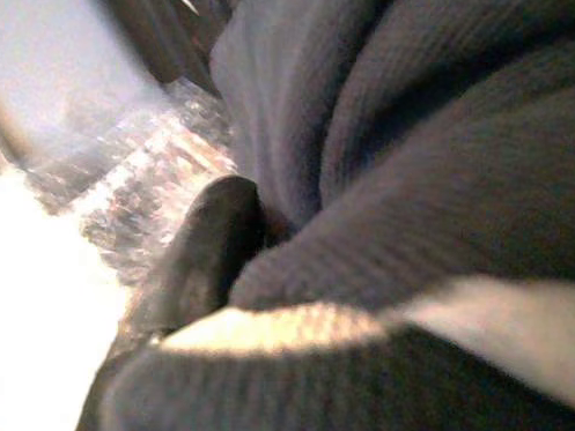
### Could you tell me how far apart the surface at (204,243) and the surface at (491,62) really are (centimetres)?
4.5 centimetres.

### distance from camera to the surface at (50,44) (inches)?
8.0 inches.

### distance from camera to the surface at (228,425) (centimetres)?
5.7 centimetres.

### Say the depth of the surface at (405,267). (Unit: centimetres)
6.1 centimetres.

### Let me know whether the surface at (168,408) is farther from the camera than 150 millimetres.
No.

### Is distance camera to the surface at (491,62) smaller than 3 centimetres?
No.

